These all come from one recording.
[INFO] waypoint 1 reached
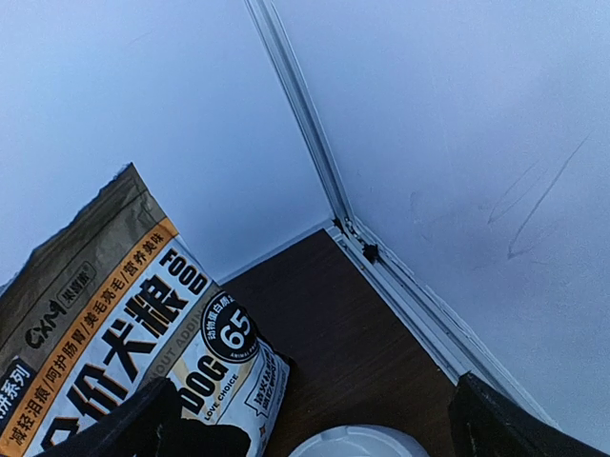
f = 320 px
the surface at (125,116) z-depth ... 419 millimetres
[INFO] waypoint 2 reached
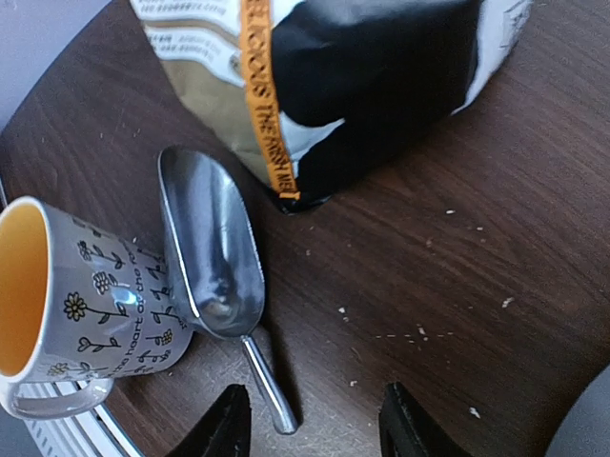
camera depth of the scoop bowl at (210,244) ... 176 millimetres
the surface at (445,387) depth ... 160 millimetres
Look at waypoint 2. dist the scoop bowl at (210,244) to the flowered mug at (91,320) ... 79 millimetres
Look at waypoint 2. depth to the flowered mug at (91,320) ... 113 millimetres
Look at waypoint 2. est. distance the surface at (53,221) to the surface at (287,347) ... 145 millimetres
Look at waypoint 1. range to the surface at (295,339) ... 429 millimetres
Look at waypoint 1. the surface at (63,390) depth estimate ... 160 millimetres
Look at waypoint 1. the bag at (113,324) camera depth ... 215 millimetres
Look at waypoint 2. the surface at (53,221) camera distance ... 107 millimetres
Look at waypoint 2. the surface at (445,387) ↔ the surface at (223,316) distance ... 134 millimetres
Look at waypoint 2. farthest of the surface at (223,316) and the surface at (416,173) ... The surface at (416,173)
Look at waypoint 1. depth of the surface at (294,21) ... 376 millimetres
